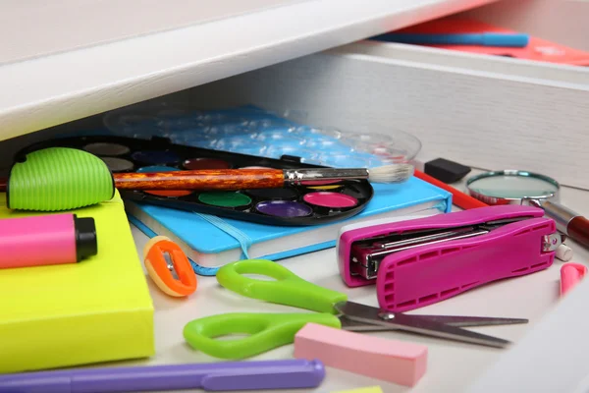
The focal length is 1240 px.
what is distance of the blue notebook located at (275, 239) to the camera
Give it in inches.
25
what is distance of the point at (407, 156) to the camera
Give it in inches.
30
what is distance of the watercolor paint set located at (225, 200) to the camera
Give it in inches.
26
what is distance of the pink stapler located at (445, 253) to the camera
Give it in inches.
23
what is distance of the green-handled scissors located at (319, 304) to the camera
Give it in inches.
22
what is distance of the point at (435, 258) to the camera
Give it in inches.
23
